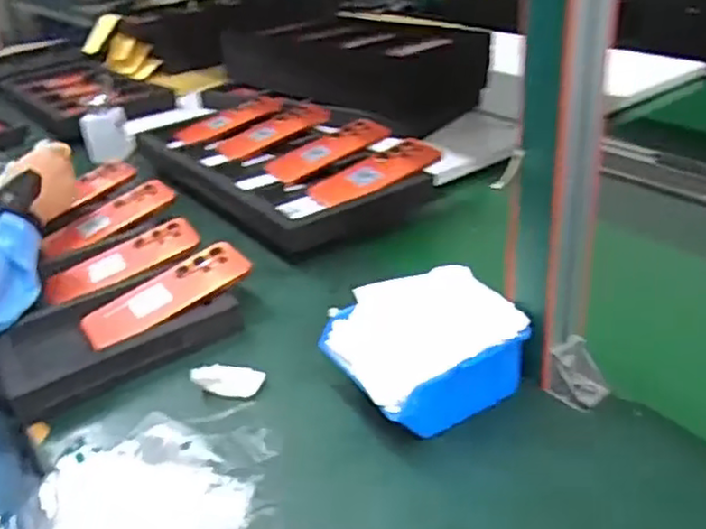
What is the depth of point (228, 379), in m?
0.620
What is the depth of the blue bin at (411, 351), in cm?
59.8
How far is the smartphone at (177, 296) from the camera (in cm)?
72.8
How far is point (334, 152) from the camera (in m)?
0.979
